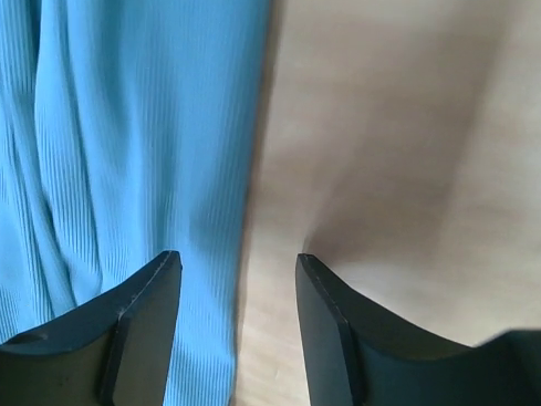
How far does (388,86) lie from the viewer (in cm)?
11.5

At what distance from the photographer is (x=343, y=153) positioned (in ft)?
0.42

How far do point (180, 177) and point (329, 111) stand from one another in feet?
0.20

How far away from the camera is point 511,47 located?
0.330ft

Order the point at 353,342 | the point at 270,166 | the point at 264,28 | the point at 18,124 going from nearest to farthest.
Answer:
the point at 353,342 < the point at 264,28 < the point at 270,166 < the point at 18,124

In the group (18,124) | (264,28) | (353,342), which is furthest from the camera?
(18,124)

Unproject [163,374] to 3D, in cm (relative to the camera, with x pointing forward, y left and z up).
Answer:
(11.6, 2.9, -4.7)

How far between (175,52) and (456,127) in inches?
3.33

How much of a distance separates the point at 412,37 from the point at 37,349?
10.3 centimetres

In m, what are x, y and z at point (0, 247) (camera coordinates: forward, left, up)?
(0.207, 0.135, -0.022)

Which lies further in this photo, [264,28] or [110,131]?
[110,131]

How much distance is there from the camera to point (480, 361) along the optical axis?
41mm

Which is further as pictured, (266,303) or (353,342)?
(266,303)

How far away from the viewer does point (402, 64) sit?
0.365ft

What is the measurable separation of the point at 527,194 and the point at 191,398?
168 millimetres

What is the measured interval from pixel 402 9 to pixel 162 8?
6.9 cm

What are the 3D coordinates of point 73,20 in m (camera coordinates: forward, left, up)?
(0.136, 0.063, 0.059)

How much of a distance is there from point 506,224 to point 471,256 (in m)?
0.01

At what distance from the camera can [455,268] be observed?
0.430 feet

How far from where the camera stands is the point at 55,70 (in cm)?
15.0

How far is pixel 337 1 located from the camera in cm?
11.0

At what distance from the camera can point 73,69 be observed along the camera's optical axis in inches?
5.78
